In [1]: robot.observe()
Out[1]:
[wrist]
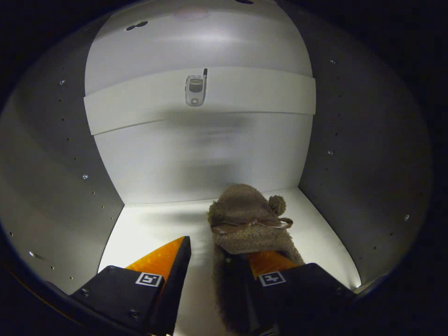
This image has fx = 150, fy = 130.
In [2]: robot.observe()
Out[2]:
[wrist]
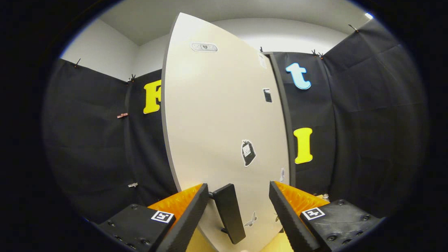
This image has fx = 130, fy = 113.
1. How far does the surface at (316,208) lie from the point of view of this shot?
5.9 centimeters
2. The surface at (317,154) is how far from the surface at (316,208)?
104.2 centimeters
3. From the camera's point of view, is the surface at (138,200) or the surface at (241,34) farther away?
the surface at (241,34)
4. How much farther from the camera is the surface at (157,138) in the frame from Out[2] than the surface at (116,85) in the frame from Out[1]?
76.3 centimeters
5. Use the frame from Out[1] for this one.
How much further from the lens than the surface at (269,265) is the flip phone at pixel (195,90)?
7.7 centimeters
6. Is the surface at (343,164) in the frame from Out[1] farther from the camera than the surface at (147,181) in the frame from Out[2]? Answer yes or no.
no
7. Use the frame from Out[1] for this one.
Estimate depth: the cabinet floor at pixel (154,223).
20.2 centimeters
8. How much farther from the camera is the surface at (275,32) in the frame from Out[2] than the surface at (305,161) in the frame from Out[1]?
76.4 centimeters
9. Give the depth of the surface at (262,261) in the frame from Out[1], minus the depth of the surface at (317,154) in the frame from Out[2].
-74.8 centimeters
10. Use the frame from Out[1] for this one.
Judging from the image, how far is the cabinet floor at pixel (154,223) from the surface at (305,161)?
27.6 centimeters
